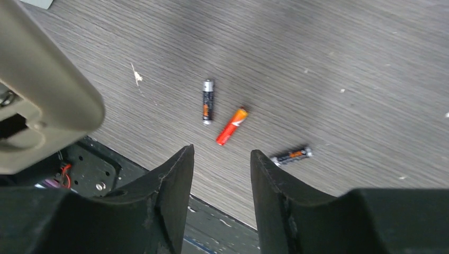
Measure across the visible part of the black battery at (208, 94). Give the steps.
Actual span ≈ 4.2 cm
Edges: (208, 79), (208, 123)
Span in the image = 123 - 79 = 44 px
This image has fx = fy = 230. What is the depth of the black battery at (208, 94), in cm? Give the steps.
Depth = focal length * actual span / span in the image = 230 * 4.2 / 44 = 22.0 cm
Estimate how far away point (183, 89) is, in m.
0.229
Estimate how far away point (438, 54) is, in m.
0.168
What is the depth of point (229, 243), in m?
0.271
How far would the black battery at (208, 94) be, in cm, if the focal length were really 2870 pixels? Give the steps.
Depth = focal length * actual span / span in the image = 2870 * 4.2 / 44 = 274.0 cm
